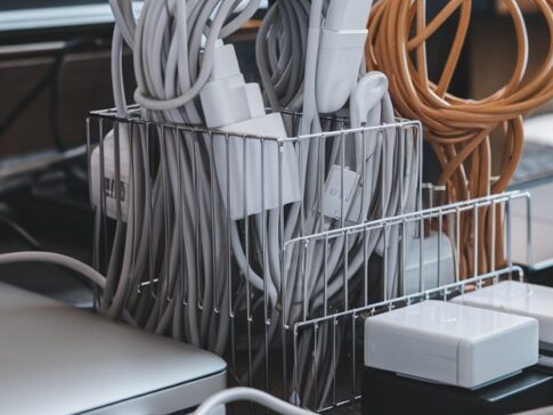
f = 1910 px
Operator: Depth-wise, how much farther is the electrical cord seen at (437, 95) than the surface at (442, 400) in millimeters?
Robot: Around 149 millimeters
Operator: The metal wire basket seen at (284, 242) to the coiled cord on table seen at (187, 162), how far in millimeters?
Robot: Around 57 millimeters
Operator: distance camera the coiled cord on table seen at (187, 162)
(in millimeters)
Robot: Around 854 millimeters
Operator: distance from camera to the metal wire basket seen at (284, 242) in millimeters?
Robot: Around 841 millimeters
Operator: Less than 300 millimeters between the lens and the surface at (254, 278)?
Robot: Nope
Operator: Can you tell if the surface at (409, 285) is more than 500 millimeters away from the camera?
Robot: Yep
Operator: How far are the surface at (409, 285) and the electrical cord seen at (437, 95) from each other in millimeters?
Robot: Around 111 millimeters
